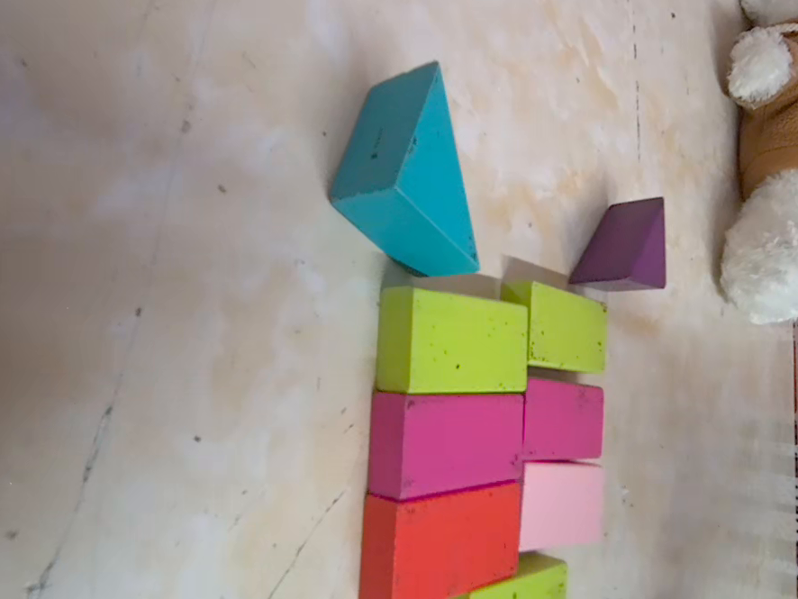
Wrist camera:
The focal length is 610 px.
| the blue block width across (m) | 0.037 |
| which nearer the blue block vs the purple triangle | blue block |
